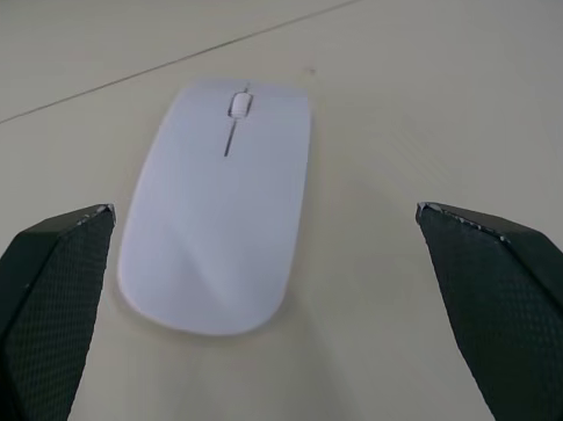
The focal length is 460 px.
open gripper how much for the mouse near (214, 215)? Report lengths in centimeters. Round it. Leave out the unit.
=> 7
